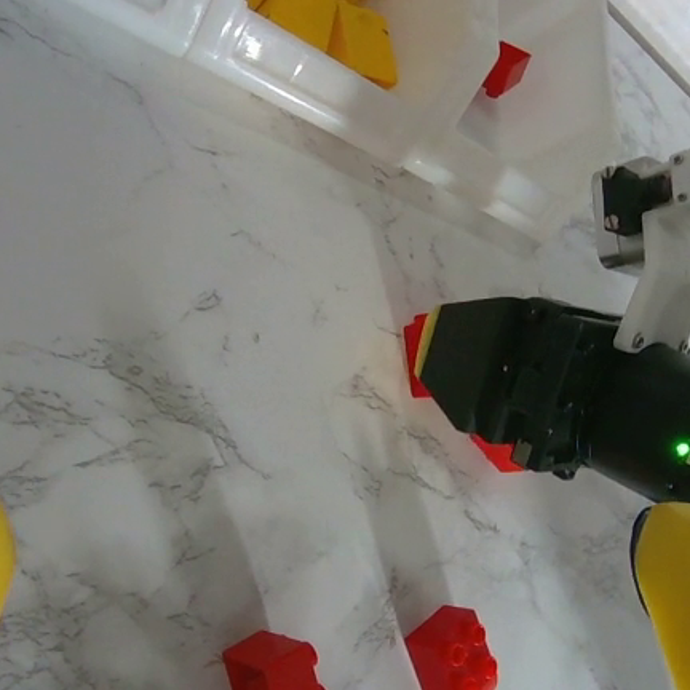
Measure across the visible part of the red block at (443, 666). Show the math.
Physical span ≈ 3.4 cm
Edge pixels: (417, 676), (487, 651)
Span in the image = √((487 − 417)² + (676 − 651)²) = 74 px
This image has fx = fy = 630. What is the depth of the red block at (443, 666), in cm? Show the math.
Distance from the camera = focal length × physical span ÷ span in the image = 630 × 3.4 ÷ 74 = 28.9 cm
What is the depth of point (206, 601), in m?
0.238
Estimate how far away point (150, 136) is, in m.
0.267
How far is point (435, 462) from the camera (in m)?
0.324
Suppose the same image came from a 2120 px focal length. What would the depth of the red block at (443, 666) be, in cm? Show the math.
Distance from the camera = focal length × physical span ÷ span in the image = 2120 × 3.4 ÷ 74 = 97.4 cm
